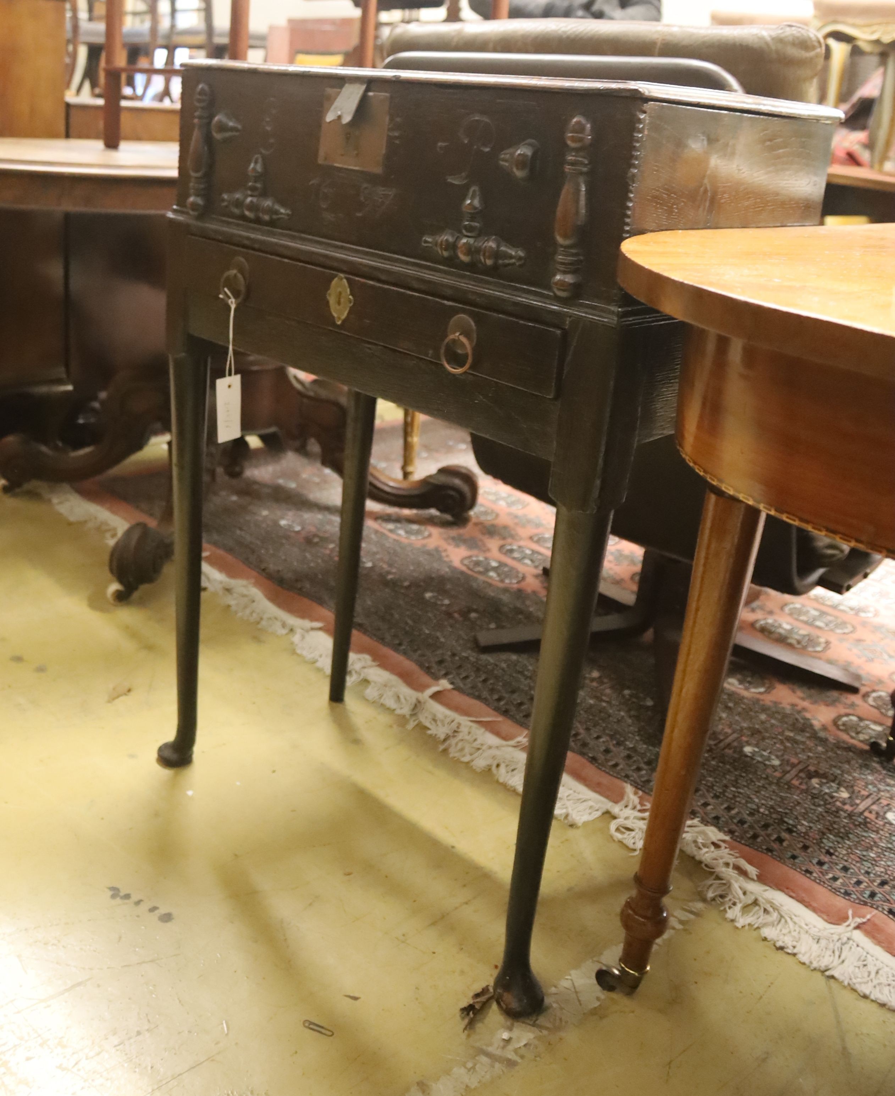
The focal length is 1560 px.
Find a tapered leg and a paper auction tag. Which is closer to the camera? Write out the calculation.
Tapered leg: pixel (552, 738), depth ≈ 120.3 cm
Paper auction tag: pixel (229, 388), depth ≈ 141.5 cm
Depths: 120.3 < 141.5
Closer: tapered leg
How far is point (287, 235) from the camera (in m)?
1.302
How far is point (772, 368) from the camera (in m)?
0.974
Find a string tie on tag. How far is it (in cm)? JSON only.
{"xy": [229, 346], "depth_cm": 137.0}
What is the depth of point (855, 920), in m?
1.400
